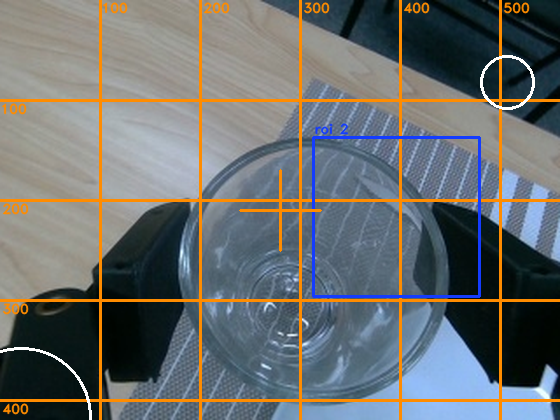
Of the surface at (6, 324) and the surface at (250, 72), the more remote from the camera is the surface at (250, 72).
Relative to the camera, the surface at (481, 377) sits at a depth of 21.7 cm.
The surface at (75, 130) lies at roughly 24.6 cm from the camera.
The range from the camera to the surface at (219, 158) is 25.1 cm.
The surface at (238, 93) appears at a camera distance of 27.0 cm.
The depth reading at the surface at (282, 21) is 29.7 cm.
